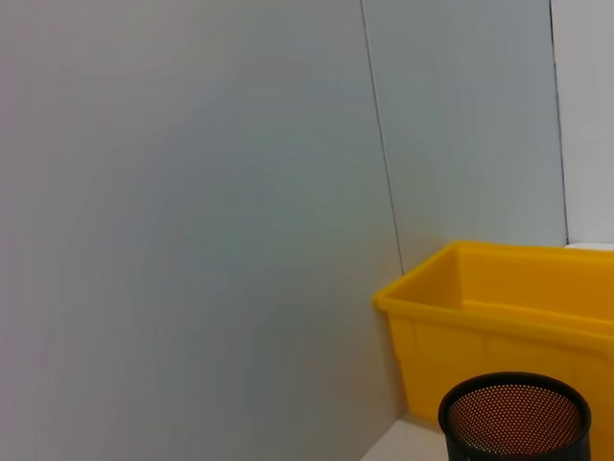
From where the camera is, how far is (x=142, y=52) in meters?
0.311

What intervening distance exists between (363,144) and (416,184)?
3.45 inches

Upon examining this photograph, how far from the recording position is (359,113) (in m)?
0.453

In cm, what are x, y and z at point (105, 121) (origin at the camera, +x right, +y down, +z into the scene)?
(-9.9, -5.6, 29.8)

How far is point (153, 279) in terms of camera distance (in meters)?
0.326

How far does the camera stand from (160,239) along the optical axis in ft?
1.075

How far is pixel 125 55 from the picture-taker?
0.996 ft

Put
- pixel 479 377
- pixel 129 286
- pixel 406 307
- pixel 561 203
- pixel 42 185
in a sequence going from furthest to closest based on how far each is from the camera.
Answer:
1. pixel 561 203
2. pixel 406 307
3. pixel 479 377
4. pixel 129 286
5. pixel 42 185

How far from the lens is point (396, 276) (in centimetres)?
50.9

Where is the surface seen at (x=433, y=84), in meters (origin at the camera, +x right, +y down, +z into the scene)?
(0.120, -0.134, 0.531)

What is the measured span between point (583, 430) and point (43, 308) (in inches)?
10.99

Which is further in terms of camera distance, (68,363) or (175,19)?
(175,19)

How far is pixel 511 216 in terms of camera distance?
68.4 cm

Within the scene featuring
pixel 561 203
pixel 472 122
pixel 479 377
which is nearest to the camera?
pixel 479 377

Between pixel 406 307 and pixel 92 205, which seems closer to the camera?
pixel 92 205

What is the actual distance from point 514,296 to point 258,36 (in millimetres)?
333

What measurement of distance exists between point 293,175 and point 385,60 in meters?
0.142

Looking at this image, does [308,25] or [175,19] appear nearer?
[175,19]

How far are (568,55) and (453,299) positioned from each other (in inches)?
15.07

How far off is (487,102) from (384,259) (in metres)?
0.236

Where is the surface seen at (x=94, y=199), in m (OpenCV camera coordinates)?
(-0.104, -0.017, 0.297)

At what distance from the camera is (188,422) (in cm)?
35.1

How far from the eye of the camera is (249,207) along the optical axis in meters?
0.375
